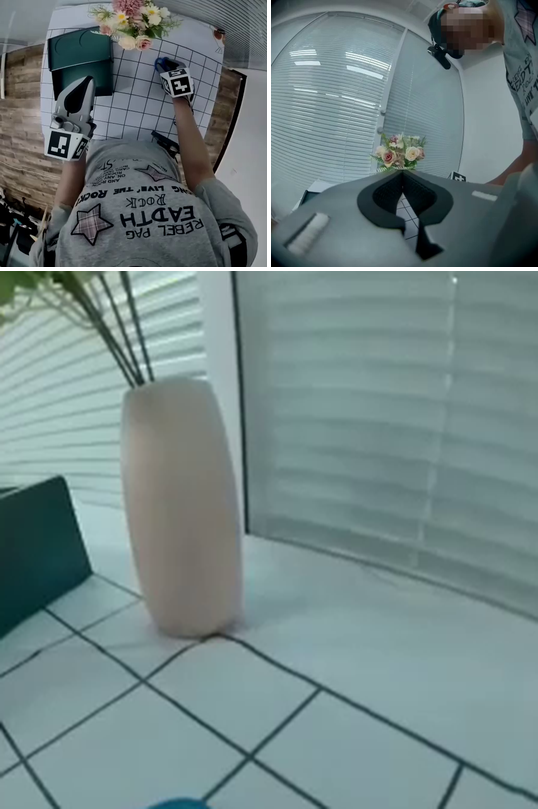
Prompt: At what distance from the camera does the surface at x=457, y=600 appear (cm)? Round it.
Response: ~25 centimetres

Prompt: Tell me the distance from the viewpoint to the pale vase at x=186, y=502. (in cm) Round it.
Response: ~17 centimetres

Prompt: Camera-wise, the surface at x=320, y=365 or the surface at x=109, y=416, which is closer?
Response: the surface at x=320, y=365

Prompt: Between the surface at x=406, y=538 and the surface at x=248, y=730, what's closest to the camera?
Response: the surface at x=248, y=730

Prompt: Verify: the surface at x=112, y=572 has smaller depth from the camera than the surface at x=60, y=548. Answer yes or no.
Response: no

